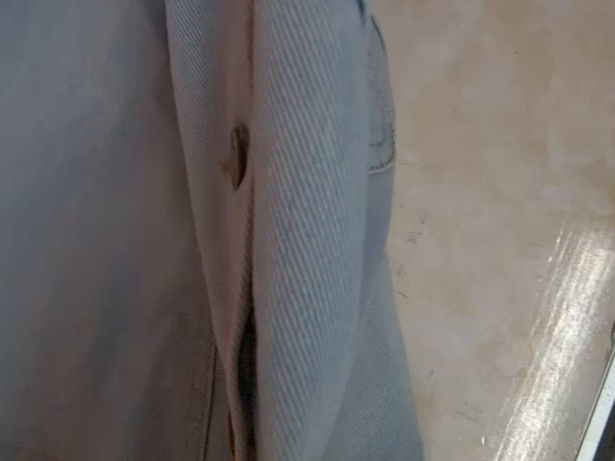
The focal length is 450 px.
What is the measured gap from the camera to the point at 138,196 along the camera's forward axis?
24.9 cm

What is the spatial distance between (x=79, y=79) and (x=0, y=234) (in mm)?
98

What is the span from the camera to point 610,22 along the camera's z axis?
0.761ft

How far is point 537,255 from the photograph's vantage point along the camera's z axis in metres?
0.216

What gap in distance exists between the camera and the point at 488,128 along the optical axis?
23.0 cm

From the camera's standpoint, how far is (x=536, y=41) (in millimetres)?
235

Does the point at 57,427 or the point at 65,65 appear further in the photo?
the point at 65,65

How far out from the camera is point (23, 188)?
10.23 inches

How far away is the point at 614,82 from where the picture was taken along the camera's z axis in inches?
8.90

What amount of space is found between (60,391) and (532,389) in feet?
0.785

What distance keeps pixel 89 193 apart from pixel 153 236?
0.158 ft

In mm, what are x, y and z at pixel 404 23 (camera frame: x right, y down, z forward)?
(50, -101, 247)

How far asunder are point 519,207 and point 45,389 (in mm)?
262

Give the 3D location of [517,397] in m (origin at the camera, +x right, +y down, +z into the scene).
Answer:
(0.095, 0.072, 0.206)

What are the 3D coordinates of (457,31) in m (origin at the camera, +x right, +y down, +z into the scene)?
(0.076, -0.095, 0.242)

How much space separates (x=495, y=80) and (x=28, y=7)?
0.921 ft

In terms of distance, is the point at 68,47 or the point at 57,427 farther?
the point at 68,47

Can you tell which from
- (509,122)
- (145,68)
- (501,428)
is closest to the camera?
(501,428)

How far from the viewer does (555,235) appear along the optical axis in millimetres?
217

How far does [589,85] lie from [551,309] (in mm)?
103

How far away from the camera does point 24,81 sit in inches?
10.74

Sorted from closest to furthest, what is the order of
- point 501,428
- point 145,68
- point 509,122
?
point 501,428
point 509,122
point 145,68

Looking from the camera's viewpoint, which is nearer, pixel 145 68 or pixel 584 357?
pixel 584 357
